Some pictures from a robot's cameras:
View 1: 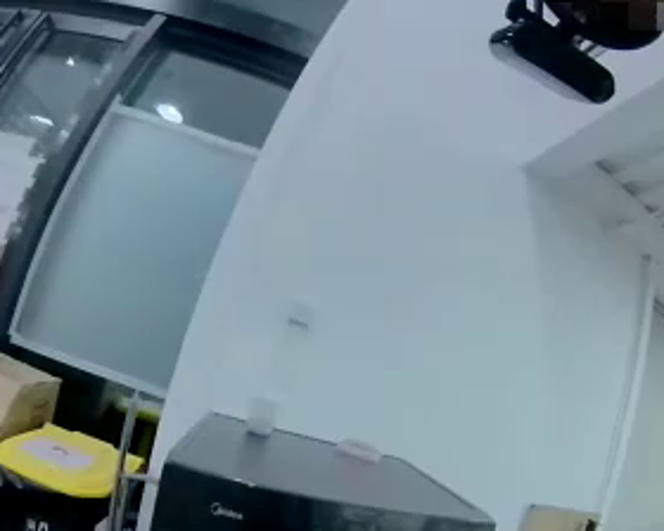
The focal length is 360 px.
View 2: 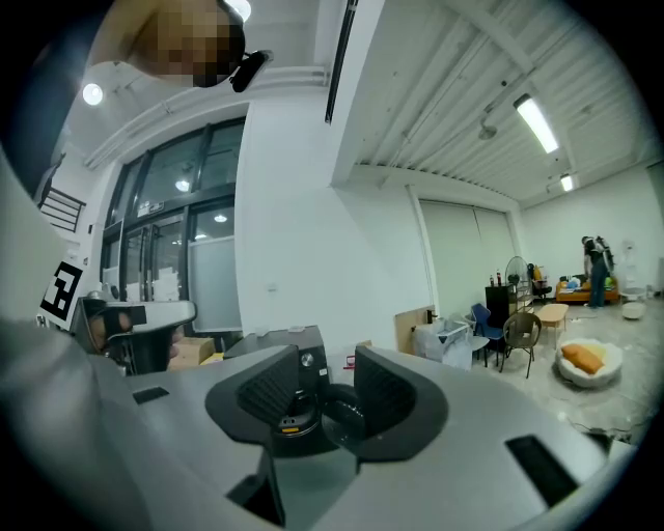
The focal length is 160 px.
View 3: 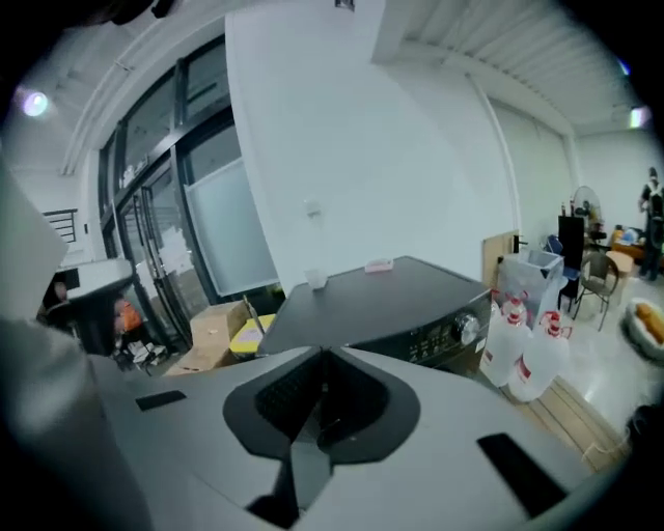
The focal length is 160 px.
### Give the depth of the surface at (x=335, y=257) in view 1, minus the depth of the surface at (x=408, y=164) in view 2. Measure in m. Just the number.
-0.33

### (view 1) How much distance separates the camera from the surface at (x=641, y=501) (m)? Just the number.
1.54

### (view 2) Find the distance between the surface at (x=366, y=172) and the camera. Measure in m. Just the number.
1.73

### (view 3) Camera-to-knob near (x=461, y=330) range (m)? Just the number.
0.25

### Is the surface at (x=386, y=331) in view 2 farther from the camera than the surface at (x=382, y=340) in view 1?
yes

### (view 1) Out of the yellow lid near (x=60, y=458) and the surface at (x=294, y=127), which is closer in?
yellow lid near (x=60, y=458)

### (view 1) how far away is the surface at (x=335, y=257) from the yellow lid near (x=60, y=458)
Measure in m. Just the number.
1.11

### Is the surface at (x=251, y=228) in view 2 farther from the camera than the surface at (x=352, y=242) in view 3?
yes

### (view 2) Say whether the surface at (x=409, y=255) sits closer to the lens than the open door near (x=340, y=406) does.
no

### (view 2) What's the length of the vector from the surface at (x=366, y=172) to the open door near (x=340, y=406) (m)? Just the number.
2.17

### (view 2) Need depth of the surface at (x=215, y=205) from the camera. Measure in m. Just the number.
1.78

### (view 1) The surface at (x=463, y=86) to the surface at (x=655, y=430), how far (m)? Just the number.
2.55

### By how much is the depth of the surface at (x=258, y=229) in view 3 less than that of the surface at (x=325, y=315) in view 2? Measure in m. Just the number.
0.27

